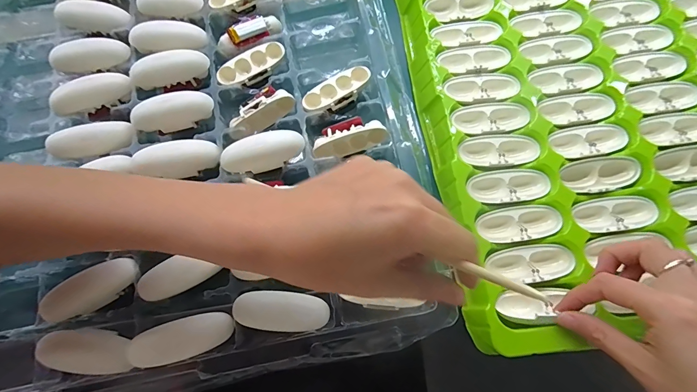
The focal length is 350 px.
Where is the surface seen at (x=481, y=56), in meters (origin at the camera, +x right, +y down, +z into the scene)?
(0.124, -0.130, 0.331)

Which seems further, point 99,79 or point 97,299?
point 99,79

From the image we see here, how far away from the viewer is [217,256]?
16.9 cm

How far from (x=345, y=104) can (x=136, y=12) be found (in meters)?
0.227

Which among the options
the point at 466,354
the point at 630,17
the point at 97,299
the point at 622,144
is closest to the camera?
the point at 97,299

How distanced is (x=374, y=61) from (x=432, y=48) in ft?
0.182

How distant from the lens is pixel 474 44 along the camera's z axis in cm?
33.1

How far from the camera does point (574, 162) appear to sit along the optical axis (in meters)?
0.291

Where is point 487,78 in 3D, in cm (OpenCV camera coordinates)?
(12.5, -10.6, 32.0)

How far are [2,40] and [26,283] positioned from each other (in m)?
0.253

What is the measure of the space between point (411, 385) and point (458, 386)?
2.686ft

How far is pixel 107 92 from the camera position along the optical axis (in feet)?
1.020

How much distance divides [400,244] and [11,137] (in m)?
0.371

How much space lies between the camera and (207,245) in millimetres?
168

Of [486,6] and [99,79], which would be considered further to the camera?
[486,6]

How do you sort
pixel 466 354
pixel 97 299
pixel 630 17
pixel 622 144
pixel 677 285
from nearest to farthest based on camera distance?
1. pixel 677 285
2. pixel 97 299
3. pixel 622 144
4. pixel 630 17
5. pixel 466 354

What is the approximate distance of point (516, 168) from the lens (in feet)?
0.959

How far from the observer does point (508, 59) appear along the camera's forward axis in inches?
12.75

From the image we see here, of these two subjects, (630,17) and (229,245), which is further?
(630,17)

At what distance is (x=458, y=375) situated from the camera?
1.227 meters

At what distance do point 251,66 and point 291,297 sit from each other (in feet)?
0.683

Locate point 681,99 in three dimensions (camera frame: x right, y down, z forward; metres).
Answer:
(0.295, -0.085, 0.314)

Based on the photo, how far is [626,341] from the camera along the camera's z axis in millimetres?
212
